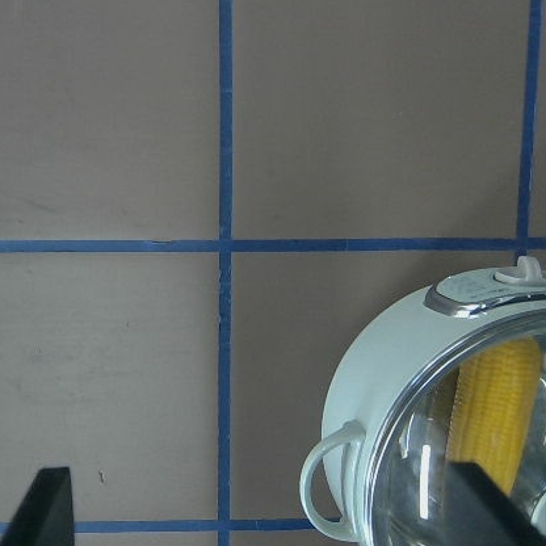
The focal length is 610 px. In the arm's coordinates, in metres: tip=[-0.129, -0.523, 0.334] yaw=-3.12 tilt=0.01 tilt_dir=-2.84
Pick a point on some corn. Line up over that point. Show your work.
Corn: at (498, 379)
Spot straight below the gripper: (217, 289)
Offset right in the picture ≈ 0.185 m
Offset up in the picture ≈ -0.050 m
Picture right, in the arm's axes = (cos(yaw), sin(yaw)) = (cos(-3.12), sin(-3.12)) = (-1.000, -0.022)
Picture up, in the arm's axes = (-sin(yaw), cos(yaw)) = (0.022, -1.000)
Move = offset right * picture right + offset up * picture up = 0.185 * (-1.000, -0.022) + (-0.050) * (0.022, -1.000) = (-0.186, 0.046) m
New position = tip + move = (-0.129, -0.523) + (-0.186, 0.046) = (-0.315, -0.477) m
Distance to move = sqrt((-0.186)^2 + 0.046^2) = 0.192 m
Already lined up (within 0.02 m)? 0.192 >= 0.02, so no
